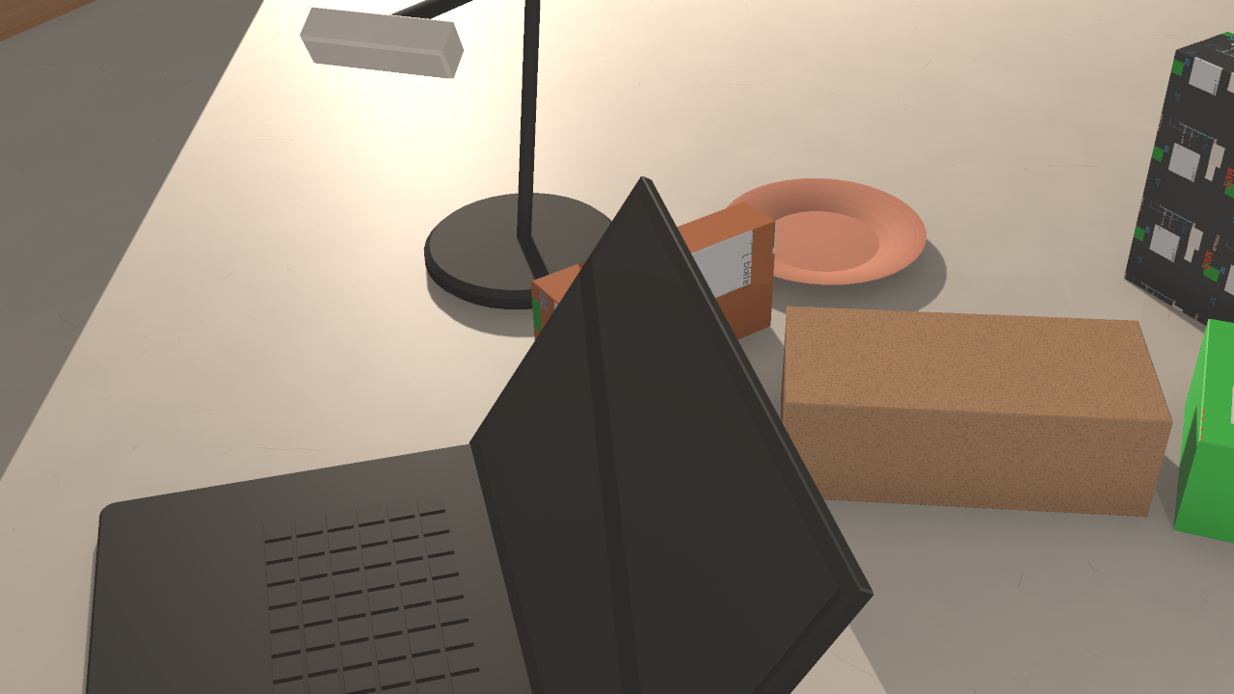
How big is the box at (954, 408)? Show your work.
True span ≈ 23.1 cm
Opposite edges: (781, 399), (1171, 420)
Apparent span = √((1171 - 781)² + (420 - 399)²) = 391 px
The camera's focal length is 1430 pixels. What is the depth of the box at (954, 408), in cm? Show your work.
Distance = focal length · true span / apparent span = 1430 · 23.1 / 391 = 84.5 cm
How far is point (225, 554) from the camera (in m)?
0.863
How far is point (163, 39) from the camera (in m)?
1.519
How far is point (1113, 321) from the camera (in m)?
0.932
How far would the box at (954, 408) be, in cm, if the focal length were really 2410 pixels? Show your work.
Distance = focal length · true span / apparent span = 2410 · 23.1 / 391 = 142.4 cm
